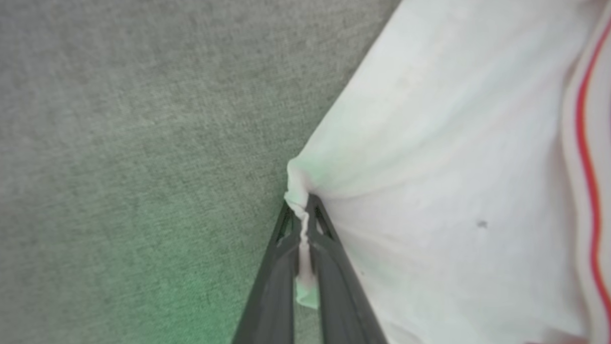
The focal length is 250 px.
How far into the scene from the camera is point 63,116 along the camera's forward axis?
0.082m

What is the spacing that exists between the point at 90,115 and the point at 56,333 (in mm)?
92

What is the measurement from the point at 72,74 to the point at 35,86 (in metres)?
0.015

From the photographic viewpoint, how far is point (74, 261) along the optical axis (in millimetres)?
92

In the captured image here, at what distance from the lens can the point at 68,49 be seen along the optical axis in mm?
78

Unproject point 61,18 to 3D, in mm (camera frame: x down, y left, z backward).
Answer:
(-52, 83, -76)

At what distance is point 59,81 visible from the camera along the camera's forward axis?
0.080m

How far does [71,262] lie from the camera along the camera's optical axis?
0.300 ft

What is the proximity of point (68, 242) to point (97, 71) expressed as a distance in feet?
0.213

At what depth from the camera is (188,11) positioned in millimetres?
78

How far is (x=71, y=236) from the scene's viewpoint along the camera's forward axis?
0.090m

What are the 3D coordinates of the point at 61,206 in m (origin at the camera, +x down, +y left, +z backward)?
(0.013, 0.091, -0.088)

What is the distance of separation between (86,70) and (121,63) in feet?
0.041

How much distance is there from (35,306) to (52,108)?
0.266ft

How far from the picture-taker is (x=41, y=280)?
9.2 centimetres

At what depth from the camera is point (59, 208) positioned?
88 millimetres

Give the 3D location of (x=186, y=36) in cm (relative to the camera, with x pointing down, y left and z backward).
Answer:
(-4.5, 4.0, -8.0)
